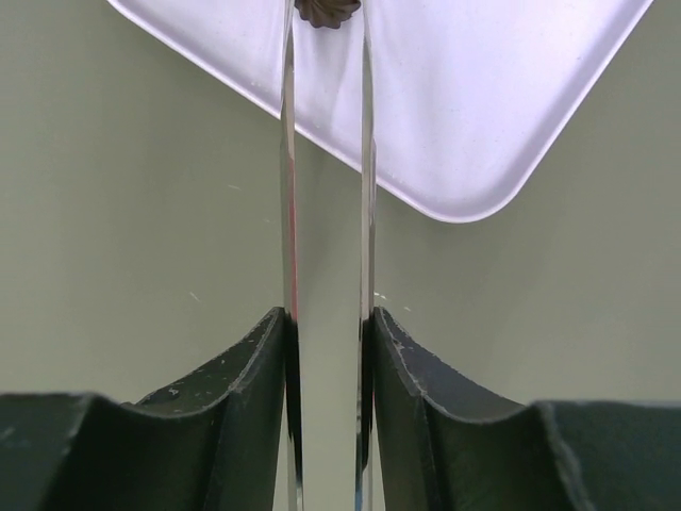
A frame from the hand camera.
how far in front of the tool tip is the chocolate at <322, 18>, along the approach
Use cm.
11.6
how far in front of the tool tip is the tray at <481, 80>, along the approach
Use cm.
11.2
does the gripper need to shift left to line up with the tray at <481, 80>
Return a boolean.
False
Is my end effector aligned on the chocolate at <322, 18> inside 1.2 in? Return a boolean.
False
